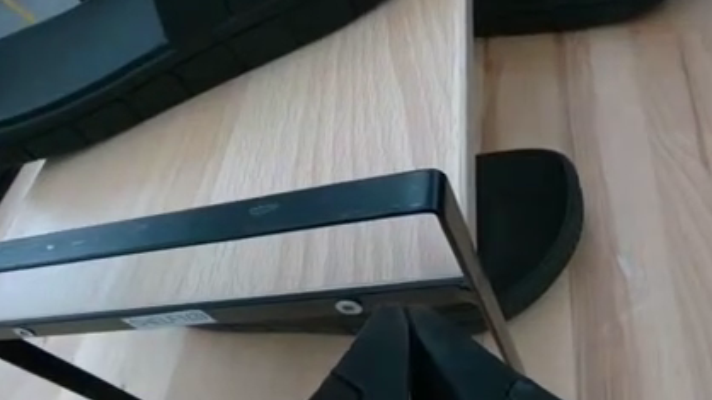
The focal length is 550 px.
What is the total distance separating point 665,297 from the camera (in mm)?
260

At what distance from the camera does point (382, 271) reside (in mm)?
117

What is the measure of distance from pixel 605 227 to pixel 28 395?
0.394 m

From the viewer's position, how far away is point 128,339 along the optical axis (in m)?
0.374

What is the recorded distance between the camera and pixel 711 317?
0.248m

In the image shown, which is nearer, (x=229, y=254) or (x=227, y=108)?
(x=229, y=254)

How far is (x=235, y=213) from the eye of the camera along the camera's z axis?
4.49 inches

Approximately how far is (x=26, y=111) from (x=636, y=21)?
1.196 ft

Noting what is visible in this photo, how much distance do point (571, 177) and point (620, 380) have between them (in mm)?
107

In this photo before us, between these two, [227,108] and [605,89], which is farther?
[605,89]

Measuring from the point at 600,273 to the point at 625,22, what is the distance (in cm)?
19.3

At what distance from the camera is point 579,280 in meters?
0.281

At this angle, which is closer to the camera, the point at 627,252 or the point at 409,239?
the point at 409,239

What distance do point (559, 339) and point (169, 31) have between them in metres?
0.224

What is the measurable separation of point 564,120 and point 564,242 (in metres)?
0.101

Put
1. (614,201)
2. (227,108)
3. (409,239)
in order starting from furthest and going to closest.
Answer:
1. (614,201)
2. (227,108)
3. (409,239)

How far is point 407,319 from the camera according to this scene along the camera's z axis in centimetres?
9.6

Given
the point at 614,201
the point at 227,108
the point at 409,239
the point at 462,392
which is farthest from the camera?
the point at 614,201

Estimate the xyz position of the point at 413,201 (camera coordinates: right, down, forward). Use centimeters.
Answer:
(1.0, 0.0, 9.8)

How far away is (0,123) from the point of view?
0.725 feet

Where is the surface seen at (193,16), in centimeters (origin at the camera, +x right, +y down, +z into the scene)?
(-6.3, -7.1, 21.6)

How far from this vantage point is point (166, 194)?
20.4 centimetres

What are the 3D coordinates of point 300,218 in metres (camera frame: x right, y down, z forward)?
(-0.011, 0.004, 0.106)
